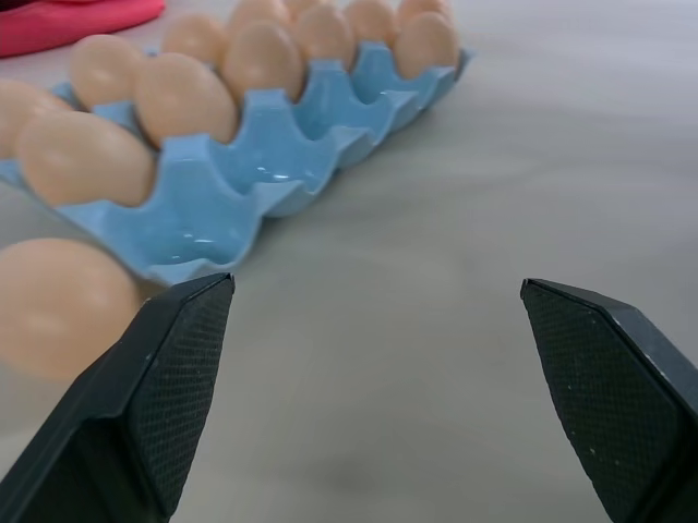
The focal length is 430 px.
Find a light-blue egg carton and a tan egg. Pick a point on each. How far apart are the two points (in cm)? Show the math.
Light-blue egg carton: pixel (197, 226), depth ≈ 16.8 cm
Tan egg: pixel (79, 158), depth ≈ 15.2 cm
Difference in the image plane ≈ 4.4 cm
Depth difference = 16.8 − 15.2 = 1.6 cm
Straight-line distance = √(difference in the image plane² + depth difference²) = √(4.4² + 1.6²) = 4.7 cm
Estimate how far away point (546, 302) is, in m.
0.092
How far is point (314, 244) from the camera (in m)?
0.185
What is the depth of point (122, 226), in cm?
15.3
